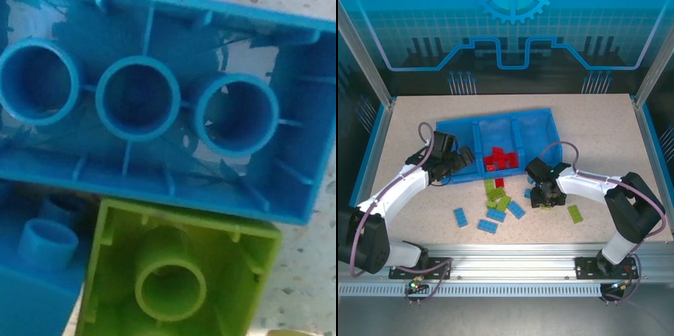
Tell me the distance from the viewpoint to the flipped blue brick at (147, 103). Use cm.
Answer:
about 8.2 cm
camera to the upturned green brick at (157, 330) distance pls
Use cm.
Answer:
about 7.7 cm
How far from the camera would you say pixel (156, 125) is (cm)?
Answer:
about 6.9 cm
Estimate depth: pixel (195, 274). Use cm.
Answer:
about 7.4 cm
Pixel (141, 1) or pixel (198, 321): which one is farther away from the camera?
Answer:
pixel (198, 321)
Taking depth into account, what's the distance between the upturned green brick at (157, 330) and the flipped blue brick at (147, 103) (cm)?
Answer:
about 4.5 cm
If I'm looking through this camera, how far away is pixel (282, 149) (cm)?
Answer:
about 8.1 cm
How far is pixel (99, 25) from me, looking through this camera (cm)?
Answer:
about 7.9 cm
